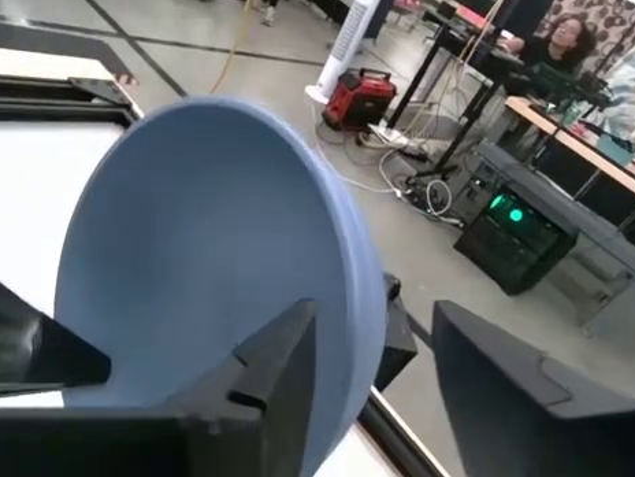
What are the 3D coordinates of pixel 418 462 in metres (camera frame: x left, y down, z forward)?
(-0.088, 0.196, 0.385)

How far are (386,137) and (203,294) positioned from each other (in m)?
3.20

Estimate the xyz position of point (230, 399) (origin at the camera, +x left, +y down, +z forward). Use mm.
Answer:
(12, 22, 61)

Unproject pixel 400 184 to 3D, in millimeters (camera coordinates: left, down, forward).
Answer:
(-544, -354, 2919)

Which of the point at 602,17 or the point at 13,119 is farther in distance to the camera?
the point at 602,17

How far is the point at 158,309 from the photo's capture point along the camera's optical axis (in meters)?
0.21

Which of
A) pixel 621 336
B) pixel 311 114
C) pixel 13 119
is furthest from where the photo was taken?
pixel 311 114

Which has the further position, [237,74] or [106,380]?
[237,74]

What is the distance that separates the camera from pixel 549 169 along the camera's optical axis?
2.58 metres

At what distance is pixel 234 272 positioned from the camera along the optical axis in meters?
0.19

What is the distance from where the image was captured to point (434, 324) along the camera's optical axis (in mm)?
98

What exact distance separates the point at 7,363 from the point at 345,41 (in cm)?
352.3

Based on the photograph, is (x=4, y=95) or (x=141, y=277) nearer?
(x=141, y=277)

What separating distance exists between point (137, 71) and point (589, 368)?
291.4 cm

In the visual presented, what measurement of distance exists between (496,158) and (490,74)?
0.66 meters

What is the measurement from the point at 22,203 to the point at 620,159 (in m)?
2.56

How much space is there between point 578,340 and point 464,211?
986mm

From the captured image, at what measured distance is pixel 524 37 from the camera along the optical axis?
2730 mm

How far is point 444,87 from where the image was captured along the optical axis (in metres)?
3.34

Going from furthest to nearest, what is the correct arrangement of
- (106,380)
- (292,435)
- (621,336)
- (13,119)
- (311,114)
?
1. (311,114)
2. (621,336)
3. (13,119)
4. (106,380)
5. (292,435)

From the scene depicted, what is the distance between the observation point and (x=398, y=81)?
3.58 metres

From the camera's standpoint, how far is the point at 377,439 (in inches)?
15.90

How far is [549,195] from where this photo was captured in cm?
222.0
